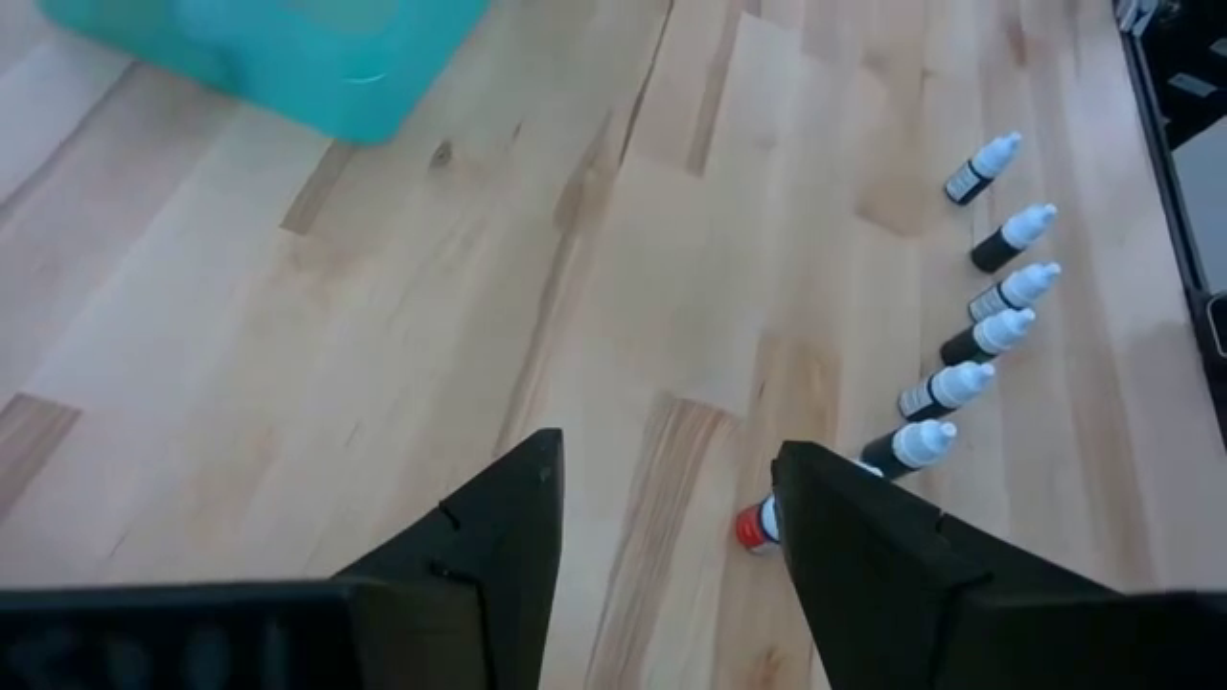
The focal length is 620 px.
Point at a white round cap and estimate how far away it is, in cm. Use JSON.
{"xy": [923, 441], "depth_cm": 24.7}
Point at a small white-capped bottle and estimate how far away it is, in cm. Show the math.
Position in the image: (961, 382)
Opposite edges: (905, 415), (992, 365)
Size in pixels = √((992 - 905)² + (415 - 365)²) = 100 px
True size ≈ 4.4 cm
Depth = focal length × true size / size in pixels = 620 × 4.4 / 100 = 27.3 cm
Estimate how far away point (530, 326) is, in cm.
27.0
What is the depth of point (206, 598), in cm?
3.5
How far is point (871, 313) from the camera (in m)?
0.319
